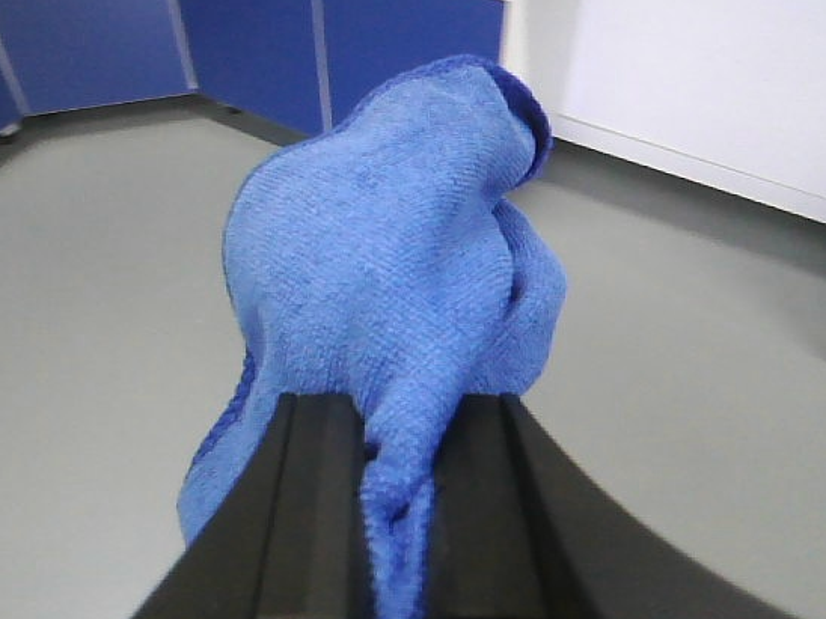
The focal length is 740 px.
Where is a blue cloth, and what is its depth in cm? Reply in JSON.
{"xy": [389, 282], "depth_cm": 12.9}
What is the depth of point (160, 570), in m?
1.086
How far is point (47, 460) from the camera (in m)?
1.211
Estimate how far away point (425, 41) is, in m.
1.343
